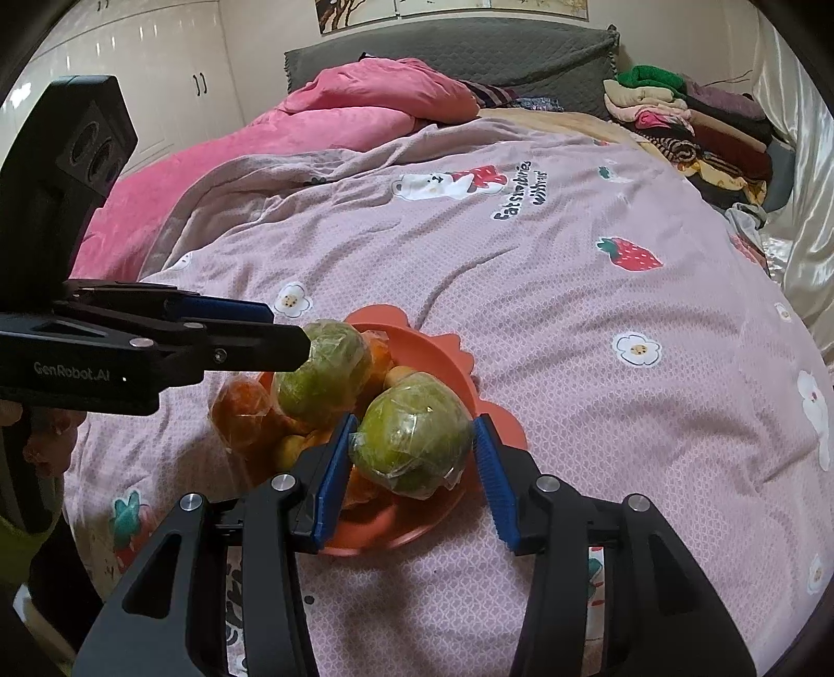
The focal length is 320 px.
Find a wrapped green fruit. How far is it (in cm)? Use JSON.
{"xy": [323, 383], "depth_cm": 14.2}
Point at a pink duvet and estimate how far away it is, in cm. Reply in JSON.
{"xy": [334, 120], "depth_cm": 52.8}
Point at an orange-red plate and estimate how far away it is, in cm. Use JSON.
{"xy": [443, 360], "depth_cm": 18.0}
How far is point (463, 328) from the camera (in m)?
0.213
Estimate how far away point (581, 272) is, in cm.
23.3
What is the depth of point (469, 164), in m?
0.466
